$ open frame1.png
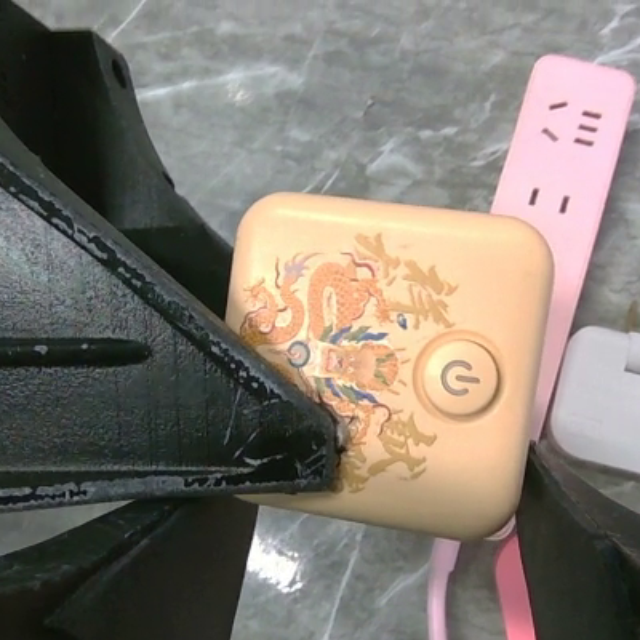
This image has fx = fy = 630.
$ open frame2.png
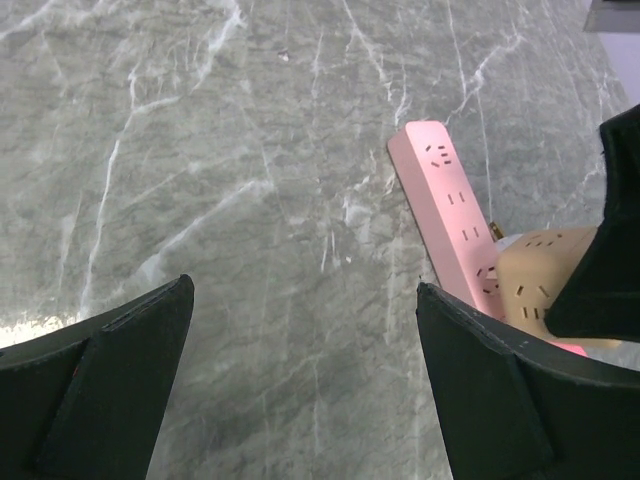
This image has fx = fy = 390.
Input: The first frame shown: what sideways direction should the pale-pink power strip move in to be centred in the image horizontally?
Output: left
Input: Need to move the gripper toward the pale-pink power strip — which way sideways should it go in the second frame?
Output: right
